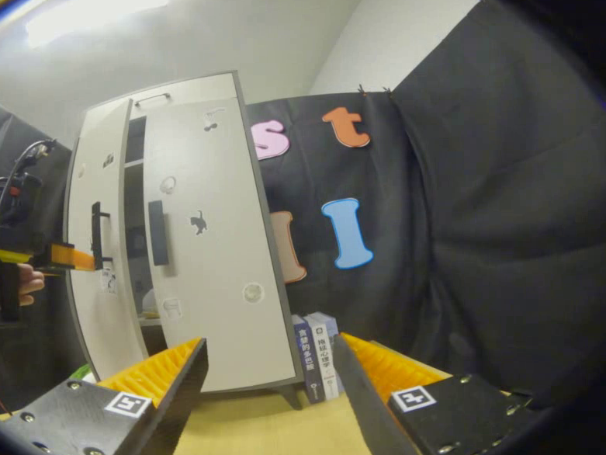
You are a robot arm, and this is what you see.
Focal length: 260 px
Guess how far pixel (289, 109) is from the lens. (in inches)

45.4 inches

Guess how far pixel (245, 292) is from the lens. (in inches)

18.8 inches

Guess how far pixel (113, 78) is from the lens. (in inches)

51.9 inches

